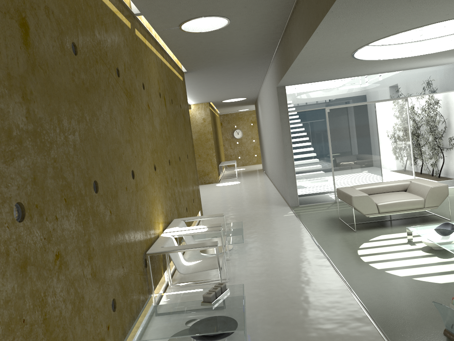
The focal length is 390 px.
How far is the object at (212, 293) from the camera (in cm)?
346.9
